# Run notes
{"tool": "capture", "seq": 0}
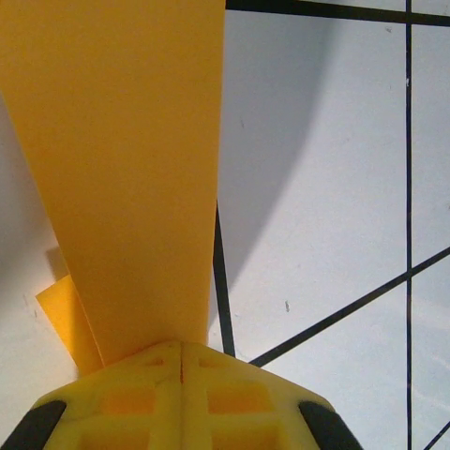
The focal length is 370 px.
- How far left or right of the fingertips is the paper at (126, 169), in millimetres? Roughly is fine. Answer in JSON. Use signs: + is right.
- {"right_mm": -10}
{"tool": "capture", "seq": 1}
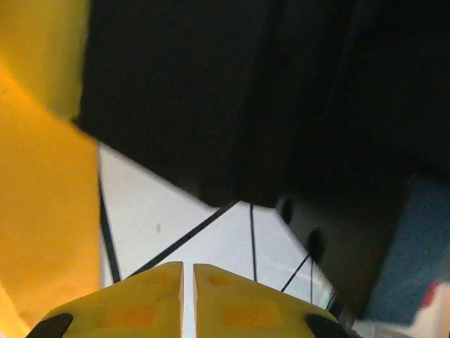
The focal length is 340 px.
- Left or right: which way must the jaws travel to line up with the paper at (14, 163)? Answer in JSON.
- {"estimate": "left"}
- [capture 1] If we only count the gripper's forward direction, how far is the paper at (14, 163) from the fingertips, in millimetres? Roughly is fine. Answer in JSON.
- {"estimate_mm": 12}
